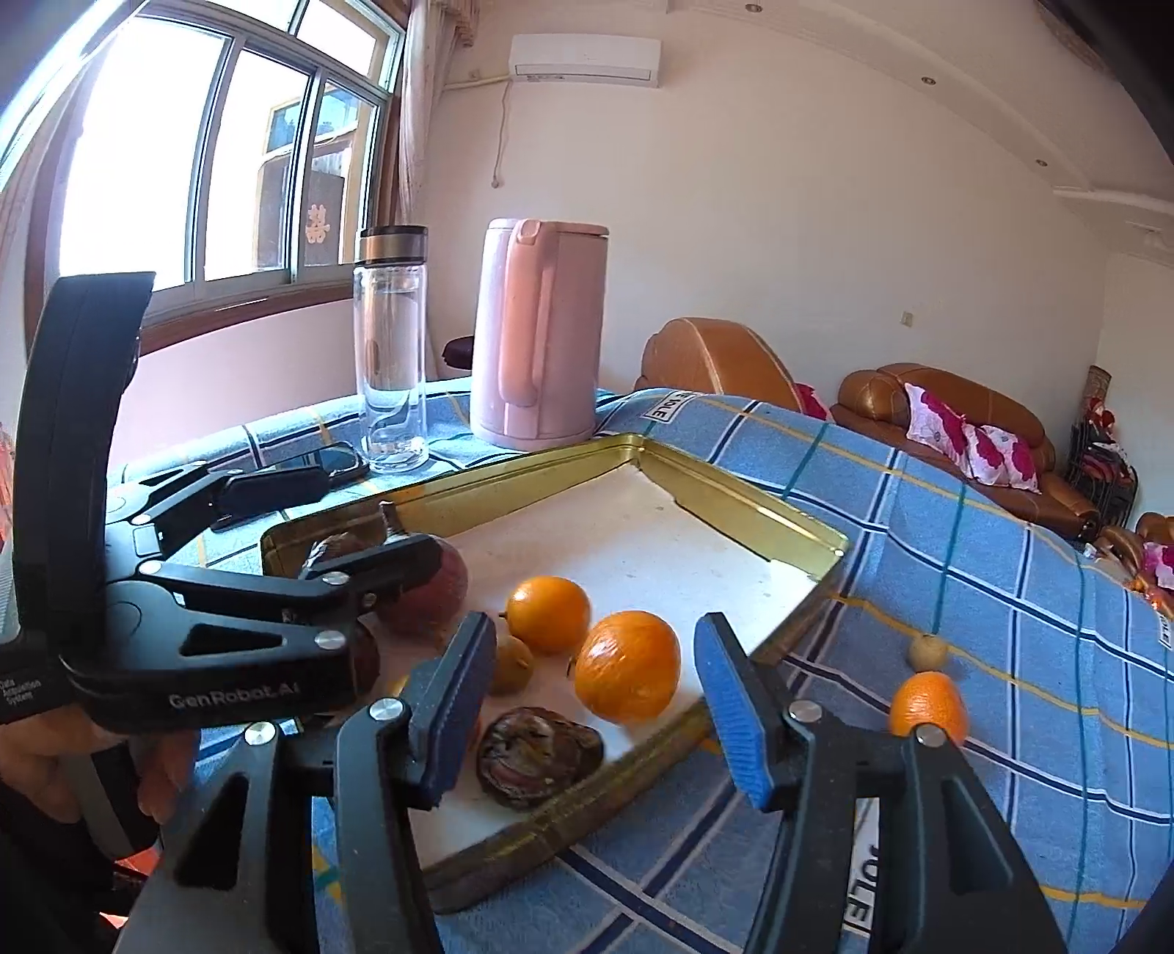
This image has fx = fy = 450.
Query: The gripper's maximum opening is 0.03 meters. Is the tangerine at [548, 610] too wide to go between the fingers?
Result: yes
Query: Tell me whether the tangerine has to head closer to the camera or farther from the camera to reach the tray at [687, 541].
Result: farther
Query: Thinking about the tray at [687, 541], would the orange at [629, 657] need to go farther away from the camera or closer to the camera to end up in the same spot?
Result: farther
